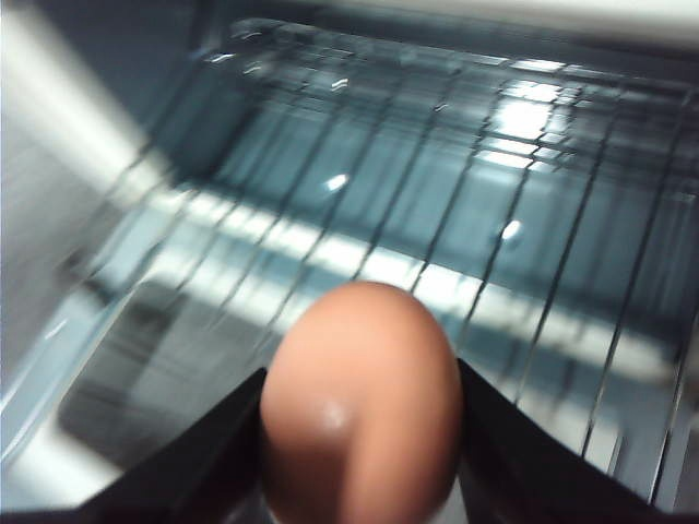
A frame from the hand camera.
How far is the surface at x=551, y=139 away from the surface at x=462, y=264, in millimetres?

roughly 85 mm

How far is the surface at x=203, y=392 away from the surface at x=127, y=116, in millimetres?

roughly 151 mm

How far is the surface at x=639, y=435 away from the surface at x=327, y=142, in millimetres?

roughly 218 mm

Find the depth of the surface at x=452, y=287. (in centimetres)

roughly 23.2 cm

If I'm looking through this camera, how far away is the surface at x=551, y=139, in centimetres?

roughly 25.8 cm

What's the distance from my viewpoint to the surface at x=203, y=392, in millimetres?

roughly 267 mm

